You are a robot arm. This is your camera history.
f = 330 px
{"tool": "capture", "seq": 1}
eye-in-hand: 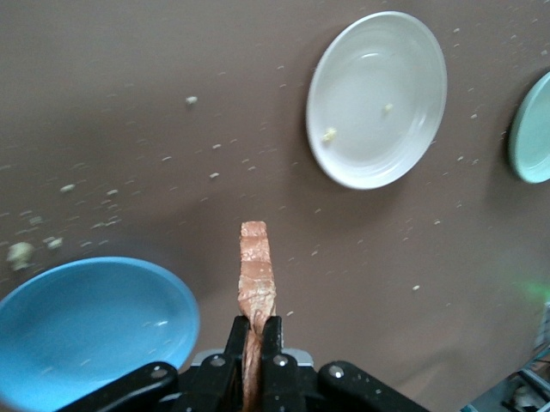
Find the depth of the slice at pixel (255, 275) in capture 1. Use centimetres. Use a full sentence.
Seen from the camera, the slice at pixel (255, 275) in capture 1 lies at a depth of 17 cm.
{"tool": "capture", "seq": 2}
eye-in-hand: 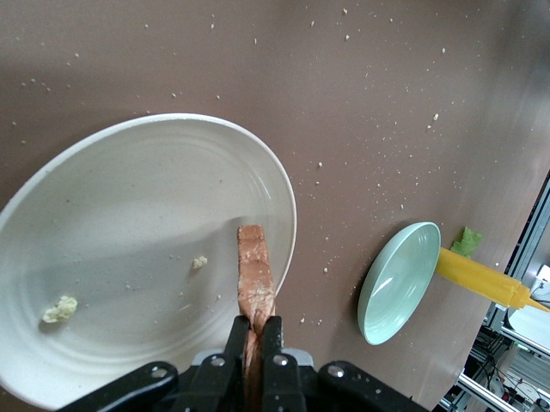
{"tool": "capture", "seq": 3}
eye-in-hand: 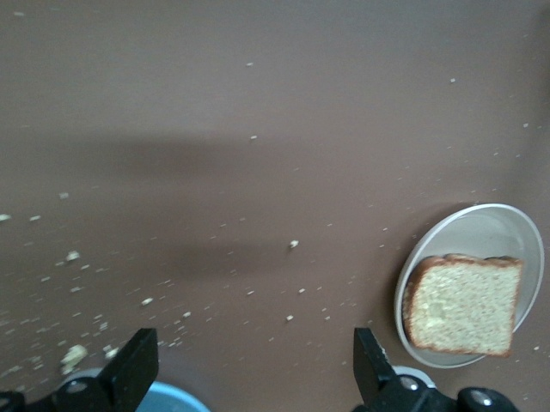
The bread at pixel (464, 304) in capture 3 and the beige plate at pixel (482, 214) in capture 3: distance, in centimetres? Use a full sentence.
The real-world distance between the bread at pixel (464, 304) in capture 3 and the beige plate at pixel (482, 214) in capture 3 is approximately 10 cm.
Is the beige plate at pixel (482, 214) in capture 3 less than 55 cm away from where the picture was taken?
yes
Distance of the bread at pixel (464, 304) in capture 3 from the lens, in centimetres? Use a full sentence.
The z-distance from the camera to the bread at pixel (464, 304) in capture 3 is 37 cm.
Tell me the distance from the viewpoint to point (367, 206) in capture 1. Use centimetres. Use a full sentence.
Relative to the camera, point (367, 206) in capture 1 sits at a depth of 47 cm.
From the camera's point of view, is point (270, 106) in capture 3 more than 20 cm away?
yes
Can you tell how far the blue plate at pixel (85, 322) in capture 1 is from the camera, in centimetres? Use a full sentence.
The z-distance from the camera to the blue plate at pixel (85, 322) in capture 1 is 36 cm.
